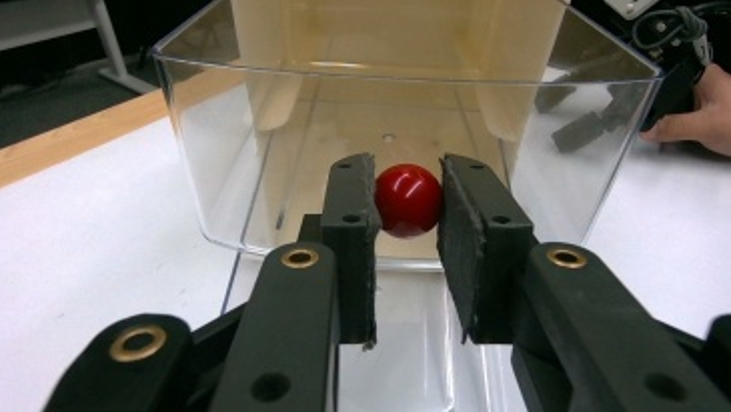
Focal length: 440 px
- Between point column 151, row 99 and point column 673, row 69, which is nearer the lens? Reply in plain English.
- Point column 673, row 69.
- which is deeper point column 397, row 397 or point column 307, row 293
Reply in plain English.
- Point column 397, row 397, it's more distant.
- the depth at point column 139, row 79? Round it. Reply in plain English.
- It's roughly 190 cm from the lens.
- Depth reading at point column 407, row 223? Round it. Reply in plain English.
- 11 cm.
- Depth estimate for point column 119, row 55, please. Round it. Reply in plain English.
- Maybe 182 cm.
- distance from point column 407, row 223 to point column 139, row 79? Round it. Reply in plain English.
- I get 213 cm.
